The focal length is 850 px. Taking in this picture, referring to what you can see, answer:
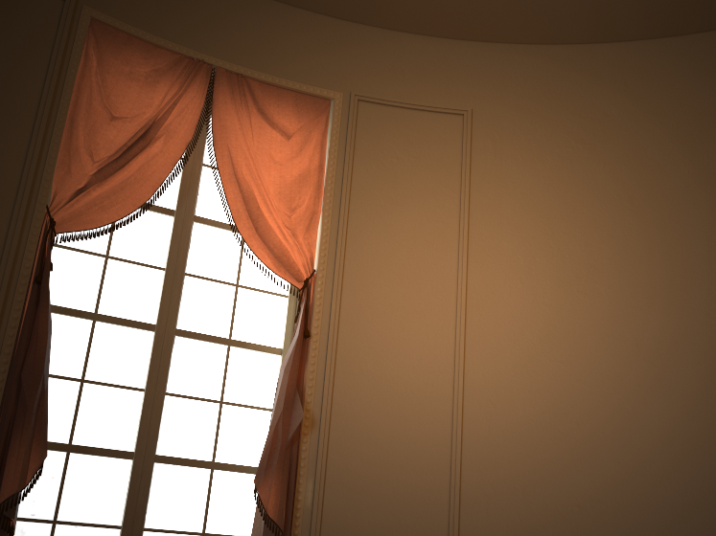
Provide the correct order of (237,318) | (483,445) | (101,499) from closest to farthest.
1. (101,499)
2. (483,445)
3. (237,318)

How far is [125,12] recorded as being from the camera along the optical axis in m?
4.46

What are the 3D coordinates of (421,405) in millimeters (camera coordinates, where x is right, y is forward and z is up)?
(317, 4241, -690)

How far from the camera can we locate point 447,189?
470 cm

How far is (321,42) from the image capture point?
492 cm

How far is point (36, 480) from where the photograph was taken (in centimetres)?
348

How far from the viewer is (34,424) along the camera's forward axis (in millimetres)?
3542

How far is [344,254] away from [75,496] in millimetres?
1715

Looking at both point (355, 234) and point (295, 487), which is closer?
point (295, 487)

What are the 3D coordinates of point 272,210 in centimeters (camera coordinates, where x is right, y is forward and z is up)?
(-44, 450, 30)

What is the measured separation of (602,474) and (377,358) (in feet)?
4.10

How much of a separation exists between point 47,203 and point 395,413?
1.95 meters

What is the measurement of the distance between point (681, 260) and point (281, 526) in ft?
7.94

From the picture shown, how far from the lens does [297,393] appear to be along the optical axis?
4.07 meters

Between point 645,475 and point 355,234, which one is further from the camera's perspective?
point 355,234

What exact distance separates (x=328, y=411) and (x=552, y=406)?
1124 mm

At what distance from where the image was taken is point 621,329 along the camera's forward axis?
4.29 metres

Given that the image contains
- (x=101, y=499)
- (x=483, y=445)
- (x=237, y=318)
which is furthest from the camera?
(x=237, y=318)

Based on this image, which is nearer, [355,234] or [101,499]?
[101,499]

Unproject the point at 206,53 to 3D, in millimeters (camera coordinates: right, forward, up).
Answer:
(-798, 4631, 1141)

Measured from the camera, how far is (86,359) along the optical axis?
4067 mm

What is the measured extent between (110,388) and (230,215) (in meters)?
1.02

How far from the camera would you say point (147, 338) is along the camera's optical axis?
4.22 meters
